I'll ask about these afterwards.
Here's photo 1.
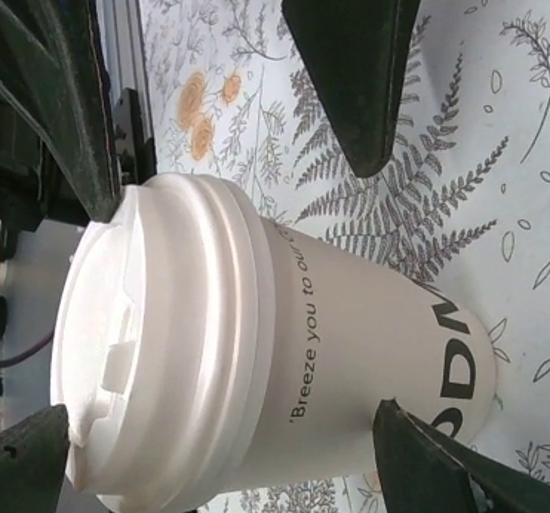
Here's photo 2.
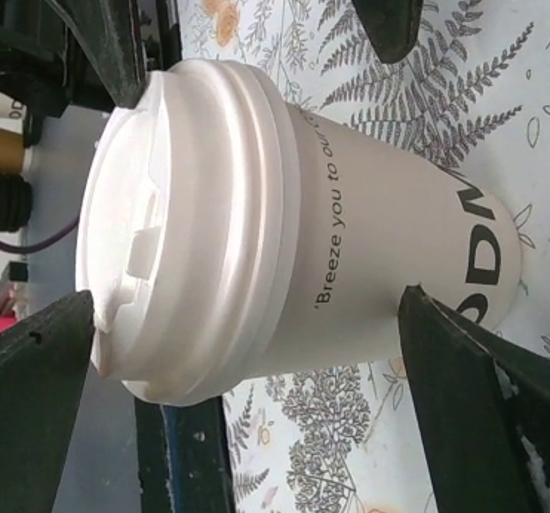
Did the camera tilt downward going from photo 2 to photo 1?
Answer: no
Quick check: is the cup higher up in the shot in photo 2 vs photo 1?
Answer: yes
